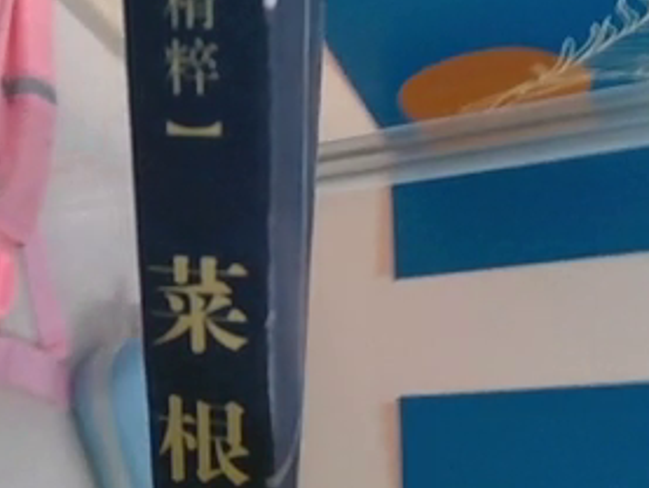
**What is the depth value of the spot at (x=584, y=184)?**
85.1 cm

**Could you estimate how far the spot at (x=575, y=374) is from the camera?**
80.1 cm

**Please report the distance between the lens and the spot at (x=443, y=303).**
85.3 cm

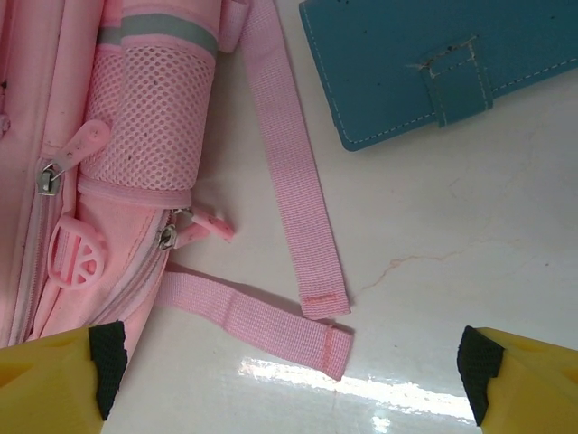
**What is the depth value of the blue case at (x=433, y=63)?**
14.8 cm

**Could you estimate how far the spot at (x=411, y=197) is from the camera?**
16.9 cm

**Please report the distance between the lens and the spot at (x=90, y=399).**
8.0 cm

